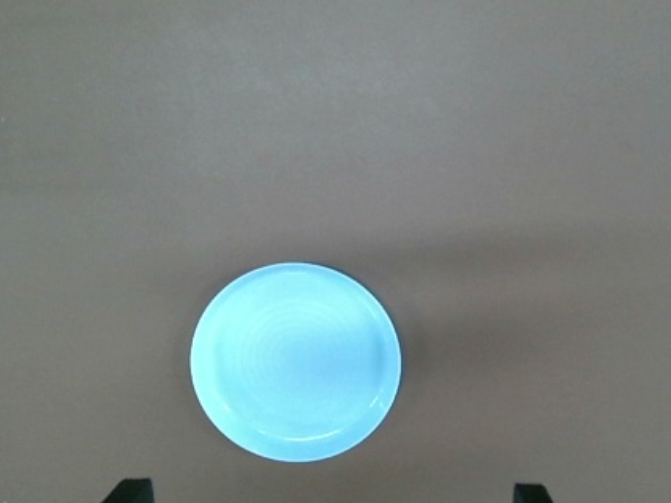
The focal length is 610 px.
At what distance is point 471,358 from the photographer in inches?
21.64

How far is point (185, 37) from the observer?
517 mm

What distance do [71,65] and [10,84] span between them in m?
0.054

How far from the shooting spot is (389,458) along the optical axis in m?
0.567

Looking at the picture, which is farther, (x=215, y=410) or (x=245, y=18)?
(x=215, y=410)

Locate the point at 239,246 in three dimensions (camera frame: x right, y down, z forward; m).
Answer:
(-0.083, -0.004, 0.542)

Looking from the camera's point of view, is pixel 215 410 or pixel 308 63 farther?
pixel 215 410

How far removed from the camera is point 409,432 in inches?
22.16

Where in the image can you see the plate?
[297,365]

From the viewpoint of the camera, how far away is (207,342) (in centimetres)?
54.6

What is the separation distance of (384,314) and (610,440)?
25.2 centimetres

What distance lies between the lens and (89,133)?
20.91 inches

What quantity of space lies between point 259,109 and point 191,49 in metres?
0.072

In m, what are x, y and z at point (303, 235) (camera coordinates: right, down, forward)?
(-0.027, -0.013, 0.538)

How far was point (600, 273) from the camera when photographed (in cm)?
53.4

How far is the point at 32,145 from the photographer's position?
0.534m

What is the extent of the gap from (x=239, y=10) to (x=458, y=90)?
19.2 centimetres
